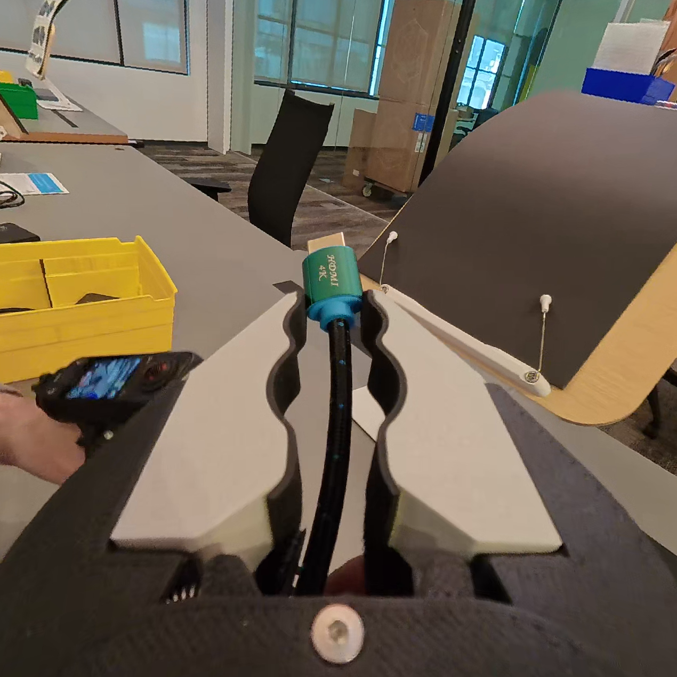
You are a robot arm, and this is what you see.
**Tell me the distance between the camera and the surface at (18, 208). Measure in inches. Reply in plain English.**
Approximately 41.1 inches.

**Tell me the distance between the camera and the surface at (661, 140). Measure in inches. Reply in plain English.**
Approximately 19.5 inches.

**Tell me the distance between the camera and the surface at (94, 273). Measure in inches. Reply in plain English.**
Approximately 27.1 inches.

